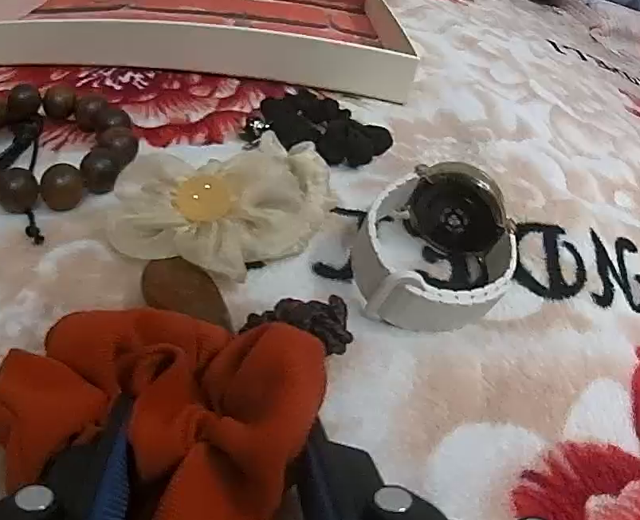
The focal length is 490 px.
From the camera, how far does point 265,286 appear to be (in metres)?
0.171

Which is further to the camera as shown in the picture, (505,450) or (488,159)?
(488,159)

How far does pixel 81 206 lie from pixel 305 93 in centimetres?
13.8

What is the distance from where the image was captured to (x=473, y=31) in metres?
0.482

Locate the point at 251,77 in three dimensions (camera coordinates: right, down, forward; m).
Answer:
(-0.041, -0.120, 0.306)

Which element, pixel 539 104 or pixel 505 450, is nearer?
pixel 505 450

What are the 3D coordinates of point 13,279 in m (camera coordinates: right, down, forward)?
(-0.106, 0.006, 0.148)

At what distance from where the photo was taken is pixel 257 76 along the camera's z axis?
298 mm

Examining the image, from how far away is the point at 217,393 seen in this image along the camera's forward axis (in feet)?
0.346

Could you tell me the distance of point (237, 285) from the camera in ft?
0.553

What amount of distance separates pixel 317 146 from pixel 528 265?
0.113 meters

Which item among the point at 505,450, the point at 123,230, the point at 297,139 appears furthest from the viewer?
the point at 297,139

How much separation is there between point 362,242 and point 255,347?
0.252 feet

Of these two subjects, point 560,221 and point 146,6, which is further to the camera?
point 146,6

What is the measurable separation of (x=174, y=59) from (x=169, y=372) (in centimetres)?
24.2

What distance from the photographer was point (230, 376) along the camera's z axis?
10.7 cm

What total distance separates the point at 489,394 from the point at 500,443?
0.060 ft

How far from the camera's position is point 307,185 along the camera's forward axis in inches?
7.72

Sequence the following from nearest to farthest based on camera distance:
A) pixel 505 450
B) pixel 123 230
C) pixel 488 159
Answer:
pixel 505 450 → pixel 123 230 → pixel 488 159

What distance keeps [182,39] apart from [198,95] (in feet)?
0.127

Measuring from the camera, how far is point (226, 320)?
0.498 feet

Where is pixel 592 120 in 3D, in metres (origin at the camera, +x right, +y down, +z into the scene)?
(0.241, -0.117, 0.365)

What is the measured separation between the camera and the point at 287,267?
181mm
